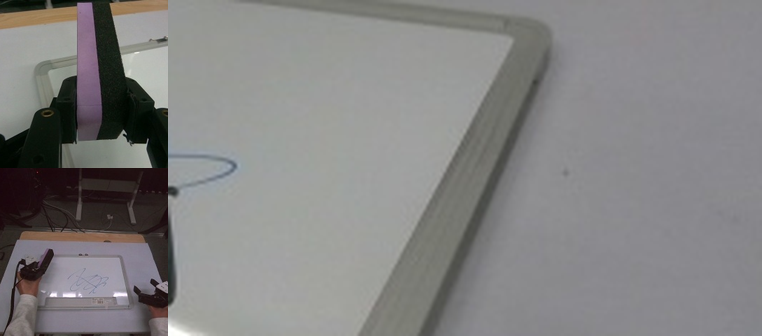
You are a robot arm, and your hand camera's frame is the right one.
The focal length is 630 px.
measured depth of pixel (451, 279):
20.1 cm.
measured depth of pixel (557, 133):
26.0 cm.
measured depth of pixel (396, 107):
26.7 cm.
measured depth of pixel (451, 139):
25.0 cm.
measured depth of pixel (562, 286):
20.1 cm.
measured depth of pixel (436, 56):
29.8 cm.
